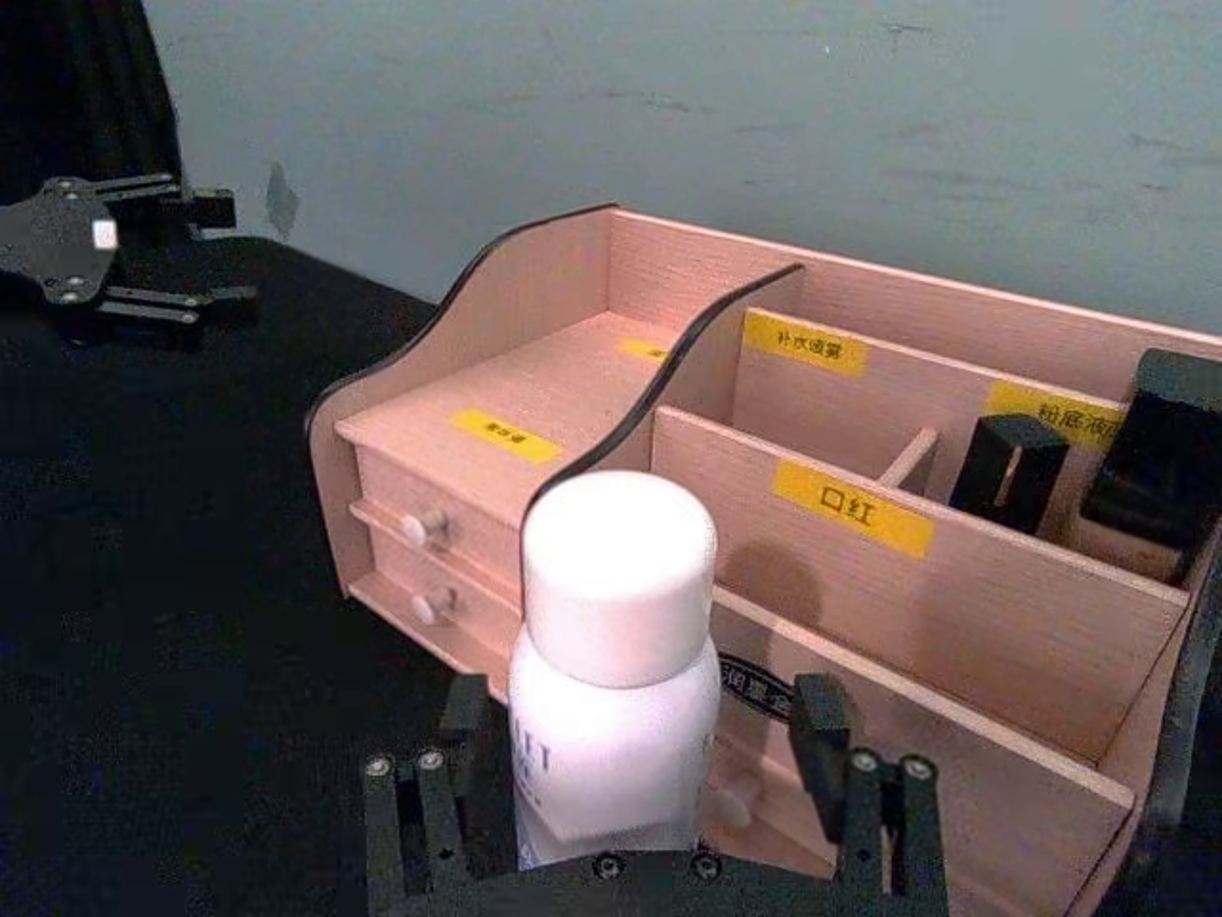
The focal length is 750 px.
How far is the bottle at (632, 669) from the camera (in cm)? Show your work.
Physical span ≈ 4.2 cm
Endpoints: (510, 669), (720, 669)
Apparent span = 720 − 510 = 210 px
Distance from the camera = focal length × physical span / apparent span = 750 × 4.2 / 210 = 15.0 cm
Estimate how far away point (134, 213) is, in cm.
35.6
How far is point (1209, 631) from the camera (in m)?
0.173
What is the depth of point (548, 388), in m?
0.324
